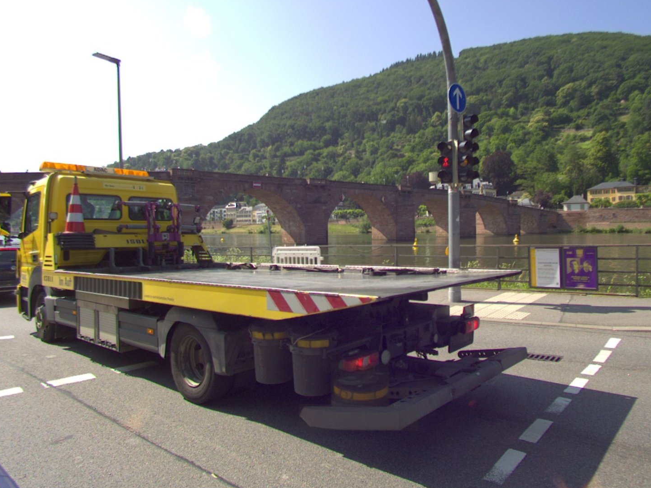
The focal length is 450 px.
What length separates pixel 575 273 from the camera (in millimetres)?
9549

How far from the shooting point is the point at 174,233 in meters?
7.34

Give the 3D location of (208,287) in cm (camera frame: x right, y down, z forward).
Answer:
(-205, 74, 800)

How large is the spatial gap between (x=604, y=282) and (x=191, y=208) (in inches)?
326

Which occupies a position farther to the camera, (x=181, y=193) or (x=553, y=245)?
(x=553, y=245)

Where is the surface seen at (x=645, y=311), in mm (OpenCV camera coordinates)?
(5298, 1088, 7378)

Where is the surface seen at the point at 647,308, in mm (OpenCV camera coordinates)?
(5437, 1062, 7530)

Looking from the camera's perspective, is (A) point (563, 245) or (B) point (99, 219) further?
(A) point (563, 245)

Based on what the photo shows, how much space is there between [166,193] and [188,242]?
0.96 m

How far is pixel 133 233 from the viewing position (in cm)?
696

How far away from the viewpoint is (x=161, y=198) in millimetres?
7046

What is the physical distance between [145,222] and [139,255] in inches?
25.1

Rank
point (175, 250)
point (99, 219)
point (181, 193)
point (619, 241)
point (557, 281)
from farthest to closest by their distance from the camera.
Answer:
1. point (557, 281)
2. point (619, 241)
3. point (181, 193)
4. point (175, 250)
5. point (99, 219)

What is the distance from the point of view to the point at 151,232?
7225mm

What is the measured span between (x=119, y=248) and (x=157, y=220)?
1118mm

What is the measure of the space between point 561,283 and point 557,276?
0.15 m

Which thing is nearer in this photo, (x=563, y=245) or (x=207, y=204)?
(x=207, y=204)

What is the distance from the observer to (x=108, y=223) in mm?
7012

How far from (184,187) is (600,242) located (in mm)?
8339

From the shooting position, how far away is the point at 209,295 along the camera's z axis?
7857 mm

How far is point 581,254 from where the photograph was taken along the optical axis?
31.0ft

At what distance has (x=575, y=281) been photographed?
31.3ft

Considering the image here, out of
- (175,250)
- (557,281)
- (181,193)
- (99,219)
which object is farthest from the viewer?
(557,281)
